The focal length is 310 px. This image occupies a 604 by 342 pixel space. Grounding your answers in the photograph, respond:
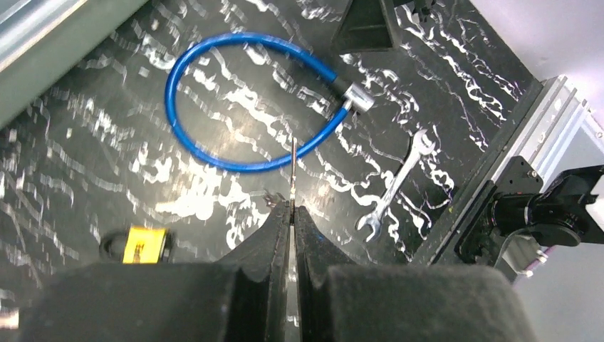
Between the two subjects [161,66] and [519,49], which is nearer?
[161,66]

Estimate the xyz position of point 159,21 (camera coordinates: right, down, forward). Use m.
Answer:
(-0.161, -0.181, 0.361)

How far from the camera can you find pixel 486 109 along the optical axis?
49.1cm

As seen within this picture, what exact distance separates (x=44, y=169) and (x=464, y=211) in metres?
0.535

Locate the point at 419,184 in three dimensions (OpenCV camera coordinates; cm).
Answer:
(17.6, 1.5, 44.0)

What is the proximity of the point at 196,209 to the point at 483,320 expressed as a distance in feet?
1.143

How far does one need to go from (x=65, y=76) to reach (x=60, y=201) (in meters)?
0.133

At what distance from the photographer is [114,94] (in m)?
0.339

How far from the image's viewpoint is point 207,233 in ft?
1.158

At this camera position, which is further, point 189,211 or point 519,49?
point 519,49

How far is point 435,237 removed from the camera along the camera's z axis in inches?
17.33

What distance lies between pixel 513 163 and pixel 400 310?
0.568m

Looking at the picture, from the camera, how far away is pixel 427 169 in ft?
1.467

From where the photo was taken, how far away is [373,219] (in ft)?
1.359

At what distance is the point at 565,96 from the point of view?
21.40 inches

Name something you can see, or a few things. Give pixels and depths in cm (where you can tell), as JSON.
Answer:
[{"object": "cable", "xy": [242, 165]}, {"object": "barrel", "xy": [360, 99], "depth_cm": 40.1}, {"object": "key", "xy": [293, 164]}]

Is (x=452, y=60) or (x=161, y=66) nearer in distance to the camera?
(x=161, y=66)

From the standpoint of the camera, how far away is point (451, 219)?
0.452 metres
